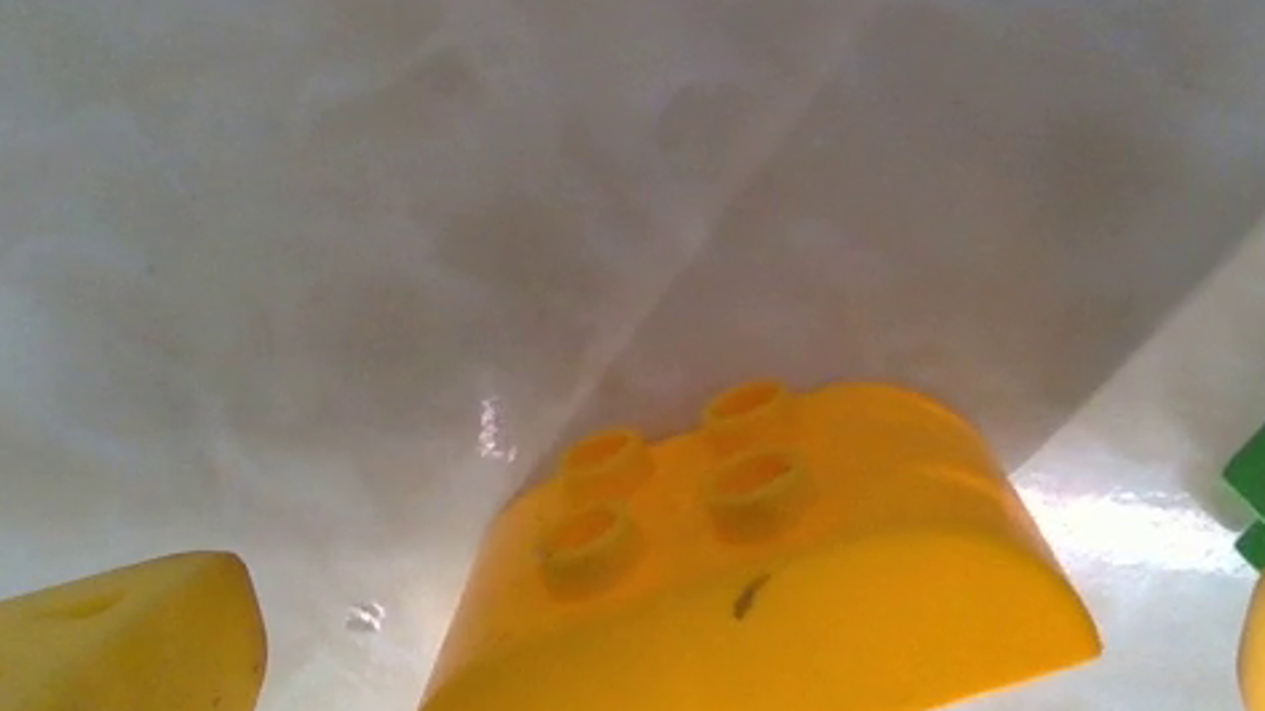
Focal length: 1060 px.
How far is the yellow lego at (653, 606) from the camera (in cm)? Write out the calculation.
Physical size ≈ 5.6 cm
Edge pixels: (433, 677), (1012, 492)
Size in the image = √((1012 - 433)² + (677 - 492)²) = 608 px
Distance from the camera = focal length × physical size / size in the image = 1060 × 5.6 / 608 = 9.8 cm
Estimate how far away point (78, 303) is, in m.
0.11
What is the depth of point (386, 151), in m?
0.11
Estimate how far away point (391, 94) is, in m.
0.11
